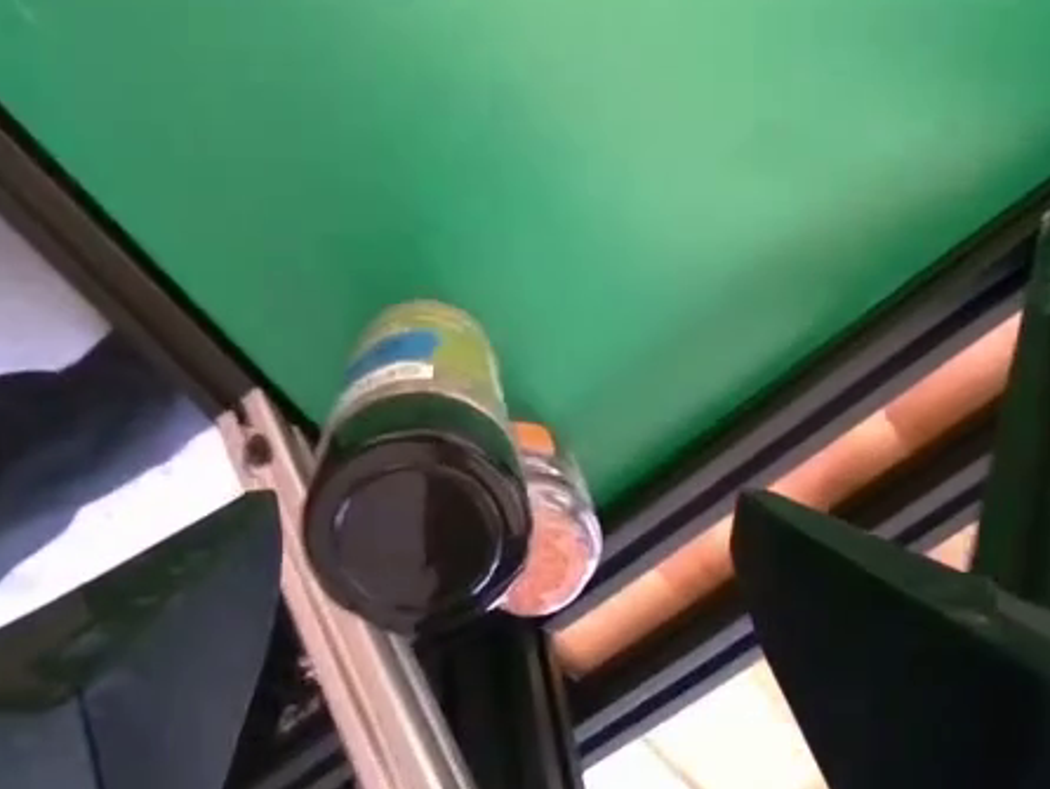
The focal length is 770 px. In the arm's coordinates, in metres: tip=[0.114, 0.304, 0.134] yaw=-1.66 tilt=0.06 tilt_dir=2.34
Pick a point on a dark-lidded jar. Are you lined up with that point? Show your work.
Dark-lidded jar: pixel (415, 509)
Where the gripper would land: (501, 273)
Error right in the picture ≈ -0.018 m
Error up in the picture ≈ -0.019 m
Picture right, in the arm's axes = (cos(yaw), sin(yaw)) = (cos(-1.66), sin(-1.66)) = (-0.089, -0.996)
Picture up, in the arm's axes = (-sin(yaw), cos(yaw)) = (0.996, -0.089)
Move = error right · picture right + error up · picture up = -0.018 · (-0.089, -0.996) + (-0.019) · (0.996, -0.089) = (-0.017, 0.020) m
Goal = tip + move = (0.114, 0.304) + (-0.017, 0.020) = (0.097, 0.324) m
Distance to move = √((-0.017)² + 0.020²) = 0.026 m
Lined up (within 0.02 m)? 0.026 ≥ 0.02, so no
